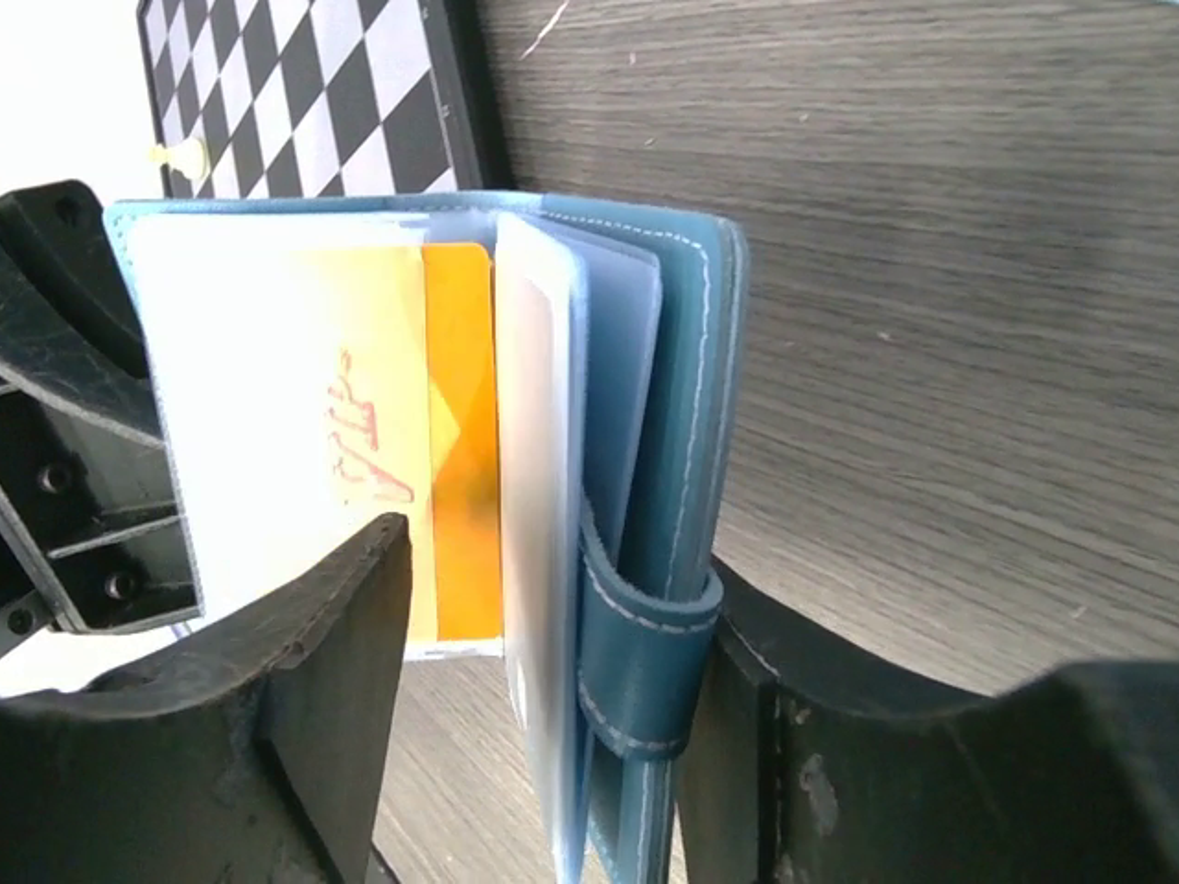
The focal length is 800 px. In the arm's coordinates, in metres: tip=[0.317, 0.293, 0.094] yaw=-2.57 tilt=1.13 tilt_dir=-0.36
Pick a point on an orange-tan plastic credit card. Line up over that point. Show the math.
Orange-tan plastic credit card: pixel (465, 424)
Going straight down, the gripper lands at: (527, 534)
Error right in the image ≈ -0.007 m
Error up in the image ≈ 0.021 m
Image right, in the arm's axes = (cos(yaw), sin(yaw)) = (cos(-2.57), sin(-2.57)) = (-0.841, -0.541)
Image up, in the arm's axes = (-sin(yaw), cos(yaw)) = (0.541, -0.841)
Move = error right · image right + error up · image up = -0.007 · (-0.841, -0.541) + 0.021 · (0.541, -0.841) = (0.017, -0.014) m
Goal = tip + move = (0.317, 0.293) + (0.017, -0.014) = (0.334, 0.279) m
Distance to move = √(0.017² + (-0.014)²) = 0.022 m
Lined up to begin with (within 0.02 m)? 0.022 ≥ 0.02, so no
